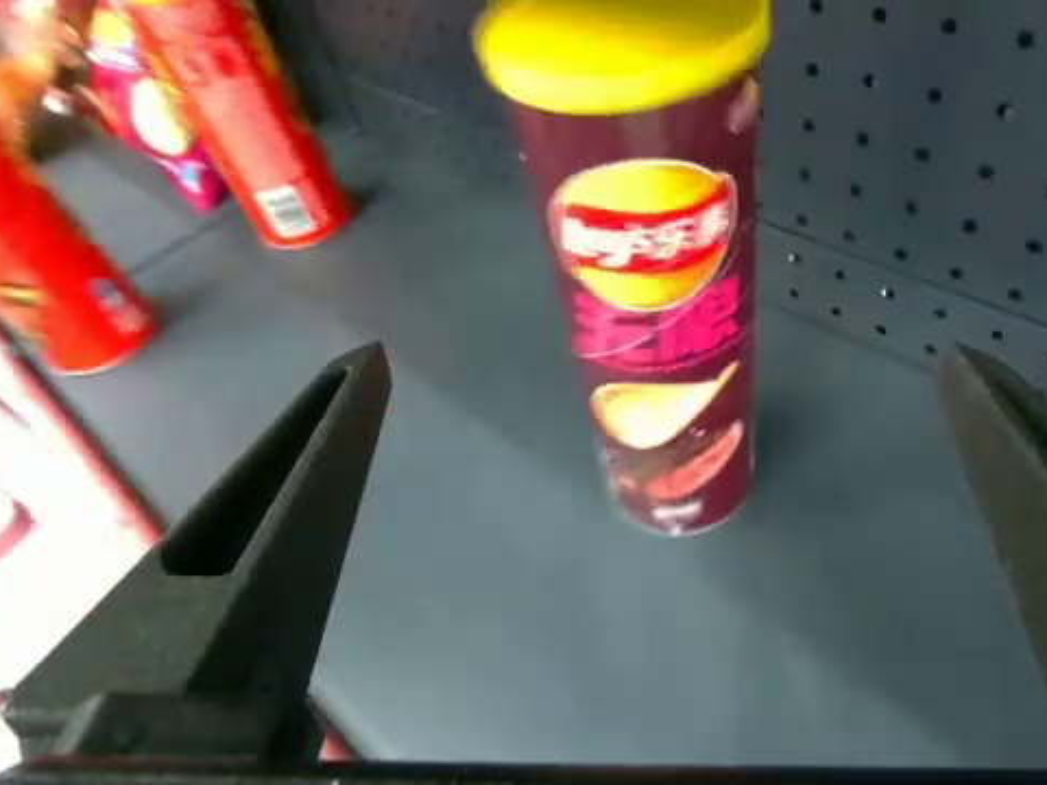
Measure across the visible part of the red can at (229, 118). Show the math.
Actual span ~ 5.8 cm
Opposite edges: (198, 134), (288, 89)
Apparent span = sqrt((288 - 198)**2 + (134 - 89)**2) = 101 px
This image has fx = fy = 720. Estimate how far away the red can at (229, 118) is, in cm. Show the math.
Depth = focal length * actual span / apparent span = 720 * 5.8 / 101 = 41.3 cm
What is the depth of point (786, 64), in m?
0.293
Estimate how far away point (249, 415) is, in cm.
39.2
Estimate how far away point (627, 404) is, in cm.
24.2
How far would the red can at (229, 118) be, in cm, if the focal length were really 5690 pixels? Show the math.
Depth = focal length * actual span / apparent span = 5690 * 5.8 / 101 = 326.8 cm
